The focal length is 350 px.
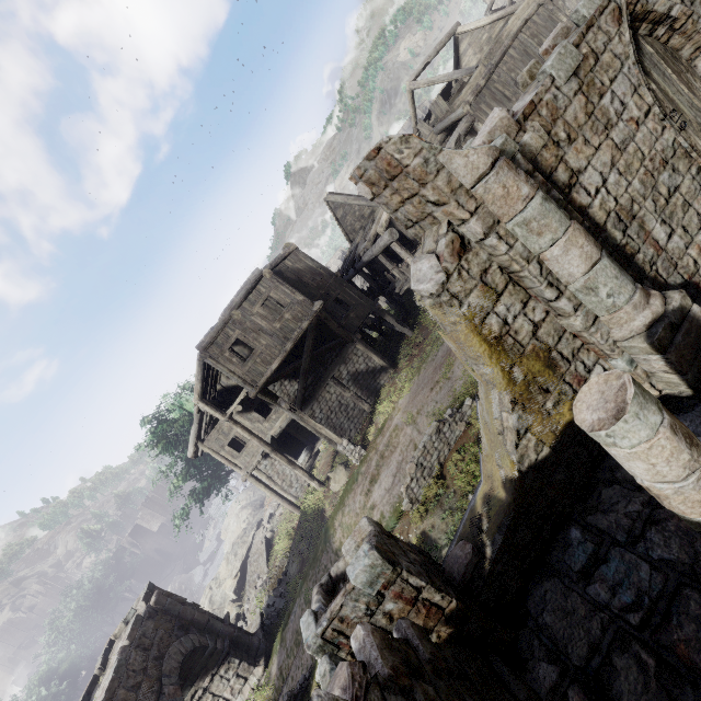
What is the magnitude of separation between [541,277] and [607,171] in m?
2.45

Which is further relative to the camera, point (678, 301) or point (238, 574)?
point (238, 574)

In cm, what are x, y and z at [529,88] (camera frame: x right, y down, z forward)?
(301, -440, 588)

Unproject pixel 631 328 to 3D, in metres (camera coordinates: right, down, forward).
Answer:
(4.08, -0.33, 5.09)

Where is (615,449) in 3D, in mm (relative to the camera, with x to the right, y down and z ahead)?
(2006, 752, 2658)

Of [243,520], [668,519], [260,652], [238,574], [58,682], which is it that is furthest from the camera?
[58,682]

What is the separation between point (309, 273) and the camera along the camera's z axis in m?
18.2

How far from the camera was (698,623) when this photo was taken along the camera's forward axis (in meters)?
3.84

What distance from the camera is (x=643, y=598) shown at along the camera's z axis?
431 centimetres

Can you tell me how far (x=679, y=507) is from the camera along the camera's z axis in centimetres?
279

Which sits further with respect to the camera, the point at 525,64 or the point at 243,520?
the point at 243,520

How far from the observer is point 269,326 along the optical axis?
15570 millimetres

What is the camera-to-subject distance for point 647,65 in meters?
6.26

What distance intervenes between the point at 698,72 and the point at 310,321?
13073mm

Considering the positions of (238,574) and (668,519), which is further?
(238,574)

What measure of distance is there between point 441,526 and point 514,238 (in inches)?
317

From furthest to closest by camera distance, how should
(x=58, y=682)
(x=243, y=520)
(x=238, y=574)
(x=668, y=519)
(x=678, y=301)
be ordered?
(x=58, y=682)
(x=243, y=520)
(x=238, y=574)
(x=678, y=301)
(x=668, y=519)

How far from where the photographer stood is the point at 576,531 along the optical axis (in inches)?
212

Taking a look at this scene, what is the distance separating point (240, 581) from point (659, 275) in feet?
98.5

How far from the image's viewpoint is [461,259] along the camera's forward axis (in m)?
4.96

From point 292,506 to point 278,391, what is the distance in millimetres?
7653

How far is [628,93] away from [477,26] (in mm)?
22667

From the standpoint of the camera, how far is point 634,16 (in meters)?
5.96
